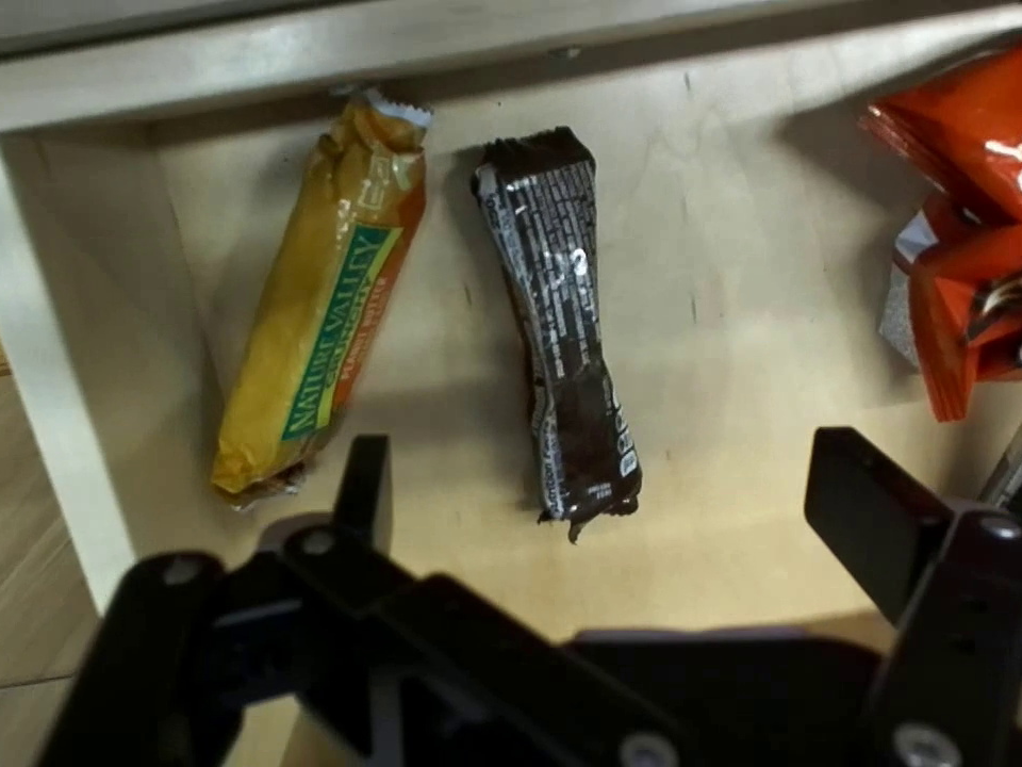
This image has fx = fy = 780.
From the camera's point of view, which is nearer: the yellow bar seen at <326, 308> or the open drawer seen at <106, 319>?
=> The open drawer.
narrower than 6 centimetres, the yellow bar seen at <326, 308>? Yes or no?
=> Yes.
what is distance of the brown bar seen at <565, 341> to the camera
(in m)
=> ~0.200 metres.
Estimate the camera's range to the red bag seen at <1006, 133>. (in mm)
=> ~194 millimetres.
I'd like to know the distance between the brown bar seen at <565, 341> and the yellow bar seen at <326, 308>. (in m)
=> ~0.066 metres.
